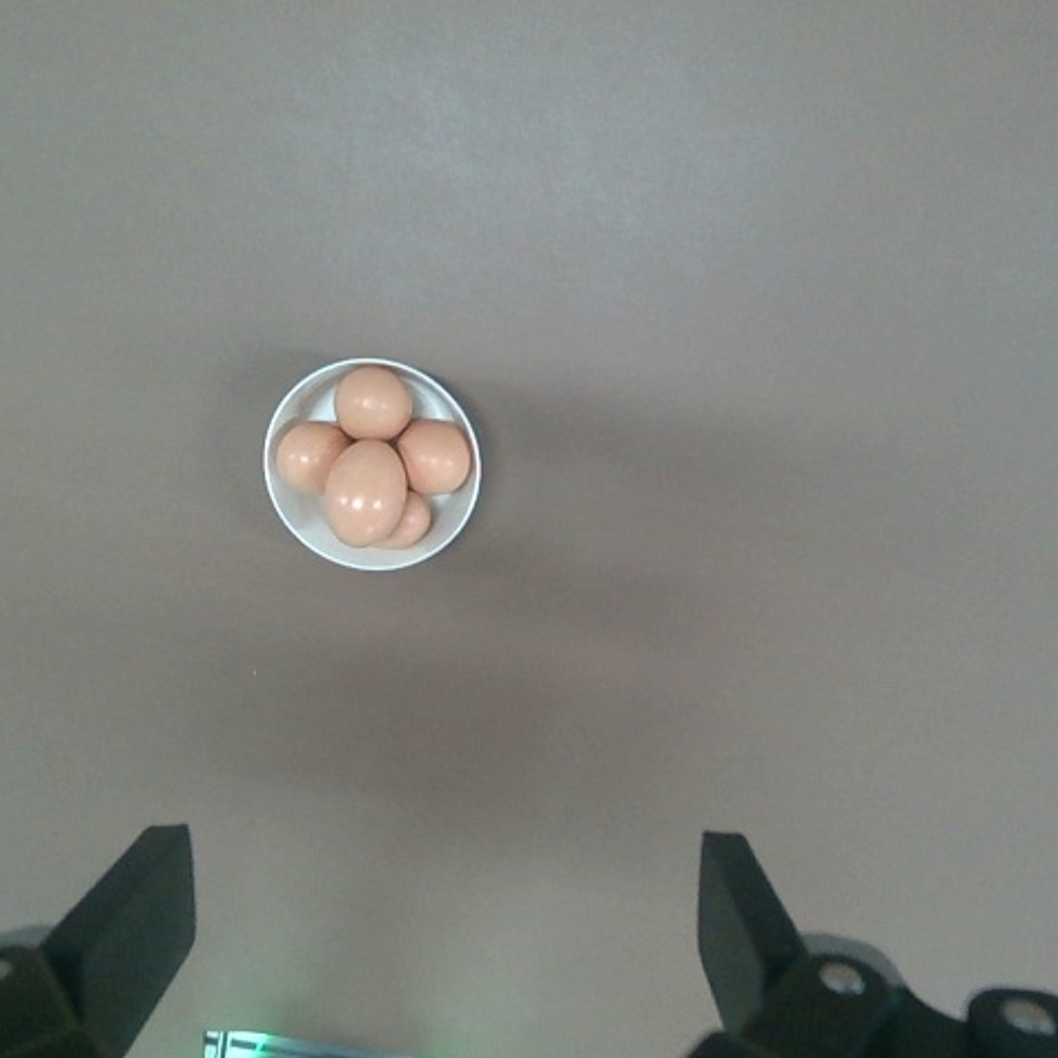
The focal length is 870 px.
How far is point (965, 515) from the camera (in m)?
0.525
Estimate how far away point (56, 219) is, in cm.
47.9
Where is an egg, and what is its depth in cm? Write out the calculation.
Position in the image: (364, 500)
Edge pixels: (366, 442), (366, 544)
Span in pixels = 544 - 442 = 102 px
Physical span ~ 5.4 cm
Depth = focal length * physical span / span in pixels = 870 * 5.4 / 102 = 46.1 cm
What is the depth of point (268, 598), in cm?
54.5
